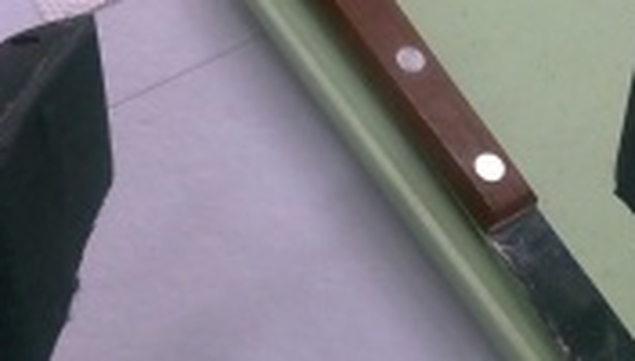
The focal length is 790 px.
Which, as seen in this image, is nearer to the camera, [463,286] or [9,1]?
[463,286]

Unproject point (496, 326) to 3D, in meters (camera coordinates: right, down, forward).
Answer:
(0.032, 0.026, 0.143)

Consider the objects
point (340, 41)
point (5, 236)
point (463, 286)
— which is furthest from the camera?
point (340, 41)

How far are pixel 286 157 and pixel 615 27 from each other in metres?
0.081

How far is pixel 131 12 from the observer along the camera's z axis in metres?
0.176

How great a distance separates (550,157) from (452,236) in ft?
0.092

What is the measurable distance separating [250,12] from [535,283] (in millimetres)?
85

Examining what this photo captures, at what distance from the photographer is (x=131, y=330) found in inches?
5.83

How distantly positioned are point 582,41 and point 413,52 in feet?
0.137

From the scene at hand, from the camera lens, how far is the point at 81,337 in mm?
147

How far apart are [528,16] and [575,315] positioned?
6.9 cm

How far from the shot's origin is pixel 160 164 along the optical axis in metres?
0.162

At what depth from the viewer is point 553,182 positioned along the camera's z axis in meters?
0.162

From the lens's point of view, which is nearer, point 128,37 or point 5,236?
point 5,236

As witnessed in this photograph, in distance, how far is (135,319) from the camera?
14.9 centimetres

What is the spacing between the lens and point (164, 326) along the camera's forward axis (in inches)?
5.85

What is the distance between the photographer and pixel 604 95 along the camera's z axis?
0.556 ft

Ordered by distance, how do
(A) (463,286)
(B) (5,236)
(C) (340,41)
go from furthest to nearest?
(C) (340,41)
(A) (463,286)
(B) (5,236)

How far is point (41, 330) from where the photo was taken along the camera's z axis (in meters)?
0.087

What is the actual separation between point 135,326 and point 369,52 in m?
0.072

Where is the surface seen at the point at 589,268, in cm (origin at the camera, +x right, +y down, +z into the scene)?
(5.4, 1.7, 15.5)

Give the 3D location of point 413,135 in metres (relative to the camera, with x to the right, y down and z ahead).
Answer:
(0.020, -0.009, 0.160)

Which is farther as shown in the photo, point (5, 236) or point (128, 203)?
point (128, 203)
